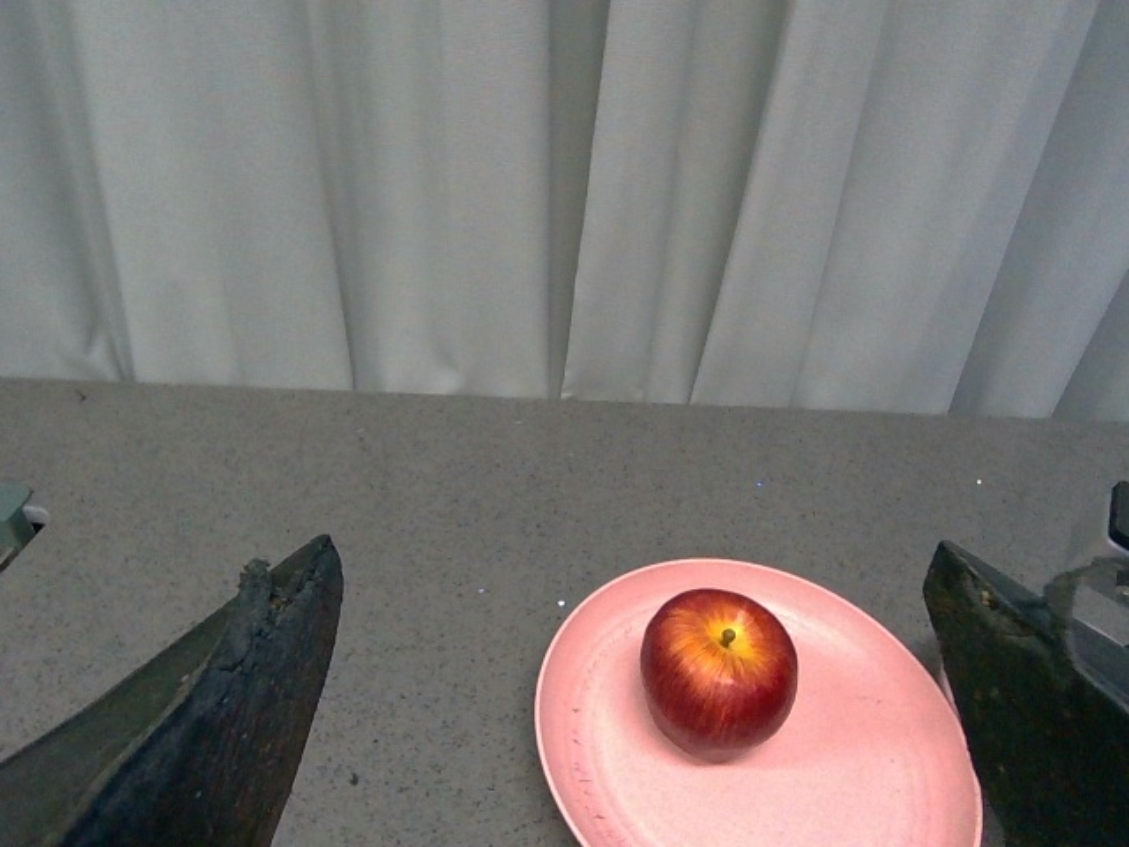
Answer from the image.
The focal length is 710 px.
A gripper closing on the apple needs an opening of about 7.6 cm.
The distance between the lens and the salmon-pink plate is 37.0 cm.
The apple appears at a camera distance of 33.9 cm.
